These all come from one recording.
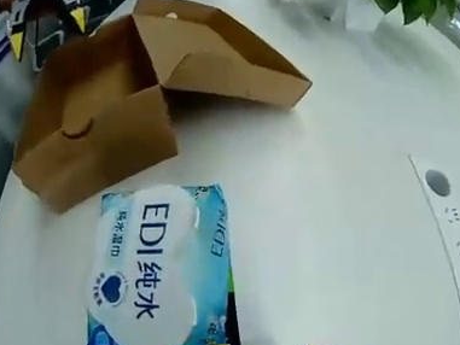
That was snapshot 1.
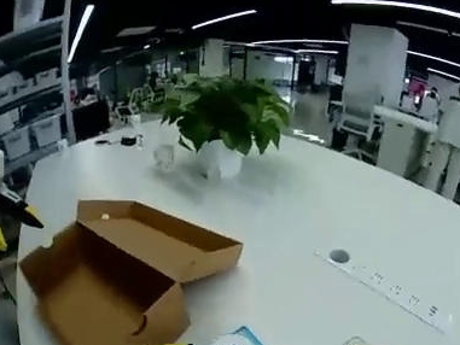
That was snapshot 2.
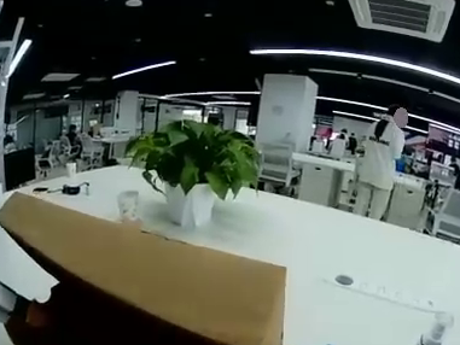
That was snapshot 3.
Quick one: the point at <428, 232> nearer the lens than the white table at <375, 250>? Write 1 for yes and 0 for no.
0

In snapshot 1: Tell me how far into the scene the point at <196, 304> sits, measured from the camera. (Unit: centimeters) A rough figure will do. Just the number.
13

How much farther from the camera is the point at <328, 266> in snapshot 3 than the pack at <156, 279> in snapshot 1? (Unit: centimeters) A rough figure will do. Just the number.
41

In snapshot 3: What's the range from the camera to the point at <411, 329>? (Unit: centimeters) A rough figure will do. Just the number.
30

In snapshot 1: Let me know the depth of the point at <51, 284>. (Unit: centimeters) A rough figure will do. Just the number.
19

